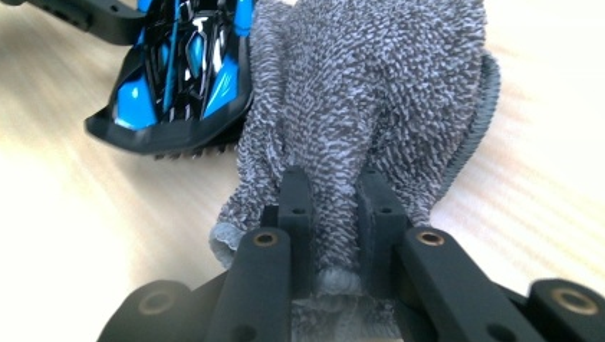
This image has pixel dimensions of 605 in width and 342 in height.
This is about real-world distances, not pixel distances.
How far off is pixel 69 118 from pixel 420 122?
0.177 m

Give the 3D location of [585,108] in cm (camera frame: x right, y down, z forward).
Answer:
(11.9, -2.6, 13.1)

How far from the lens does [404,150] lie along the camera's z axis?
91 mm

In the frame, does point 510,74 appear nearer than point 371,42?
No

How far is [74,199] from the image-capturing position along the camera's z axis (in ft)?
0.480

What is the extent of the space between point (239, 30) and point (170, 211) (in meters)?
0.083

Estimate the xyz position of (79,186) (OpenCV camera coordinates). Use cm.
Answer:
(-10.7, 0.7, 14.9)

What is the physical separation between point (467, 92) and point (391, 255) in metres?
0.051

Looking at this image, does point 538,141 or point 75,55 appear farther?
point 75,55

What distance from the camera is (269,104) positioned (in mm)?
98

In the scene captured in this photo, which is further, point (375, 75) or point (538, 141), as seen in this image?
point (538, 141)

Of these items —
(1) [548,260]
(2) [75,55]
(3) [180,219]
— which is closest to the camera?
(1) [548,260]

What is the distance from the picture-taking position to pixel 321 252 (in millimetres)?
80

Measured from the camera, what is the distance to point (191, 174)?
14.3 cm

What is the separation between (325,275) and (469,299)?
0.035 meters

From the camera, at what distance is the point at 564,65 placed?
14.1 centimetres

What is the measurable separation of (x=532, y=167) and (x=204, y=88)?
135 mm

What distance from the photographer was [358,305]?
86 mm

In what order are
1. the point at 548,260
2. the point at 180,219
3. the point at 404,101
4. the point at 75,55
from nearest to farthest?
the point at 404,101, the point at 548,260, the point at 180,219, the point at 75,55

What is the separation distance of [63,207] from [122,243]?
0.127ft

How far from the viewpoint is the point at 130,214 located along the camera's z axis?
0.458ft

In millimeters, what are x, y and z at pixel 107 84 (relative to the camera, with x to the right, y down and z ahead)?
(-109, -49, 173)

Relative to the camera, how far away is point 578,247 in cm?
11.1
